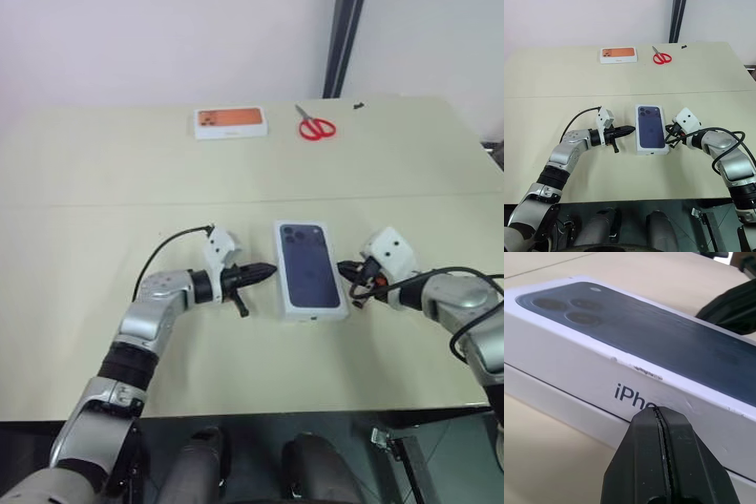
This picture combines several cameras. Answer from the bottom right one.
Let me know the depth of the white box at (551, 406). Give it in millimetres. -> 128 mm
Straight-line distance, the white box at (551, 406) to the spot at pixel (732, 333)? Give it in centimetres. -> 11.8 cm
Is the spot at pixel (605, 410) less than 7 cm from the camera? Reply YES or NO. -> NO
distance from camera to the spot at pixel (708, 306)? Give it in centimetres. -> 18.4 cm
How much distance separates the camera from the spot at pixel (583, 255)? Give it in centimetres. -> 38.5 cm
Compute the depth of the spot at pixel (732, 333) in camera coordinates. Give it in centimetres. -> 16.8 cm
